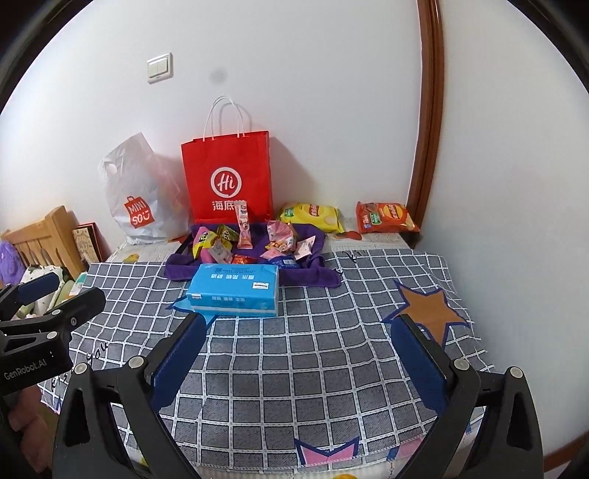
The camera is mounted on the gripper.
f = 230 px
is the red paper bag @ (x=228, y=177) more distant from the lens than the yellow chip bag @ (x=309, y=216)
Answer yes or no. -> No
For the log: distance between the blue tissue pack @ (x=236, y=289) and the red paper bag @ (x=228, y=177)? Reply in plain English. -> A straight line from the blue tissue pack @ (x=236, y=289) to the red paper bag @ (x=228, y=177) would be 317 mm long.
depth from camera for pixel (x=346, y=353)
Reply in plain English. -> The z-distance from the camera to pixel (x=346, y=353) is 315 mm.
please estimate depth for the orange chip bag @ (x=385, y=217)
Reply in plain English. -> The orange chip bag @ (x=385, y=217) sits 644 mm from the camera.
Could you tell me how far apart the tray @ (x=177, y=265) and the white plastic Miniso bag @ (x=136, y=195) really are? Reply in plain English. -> A string stretched from the tray @ (x=177, y=265) to the white plastic Miniso bag @ (x=136, y=195) would measure 260 mm.
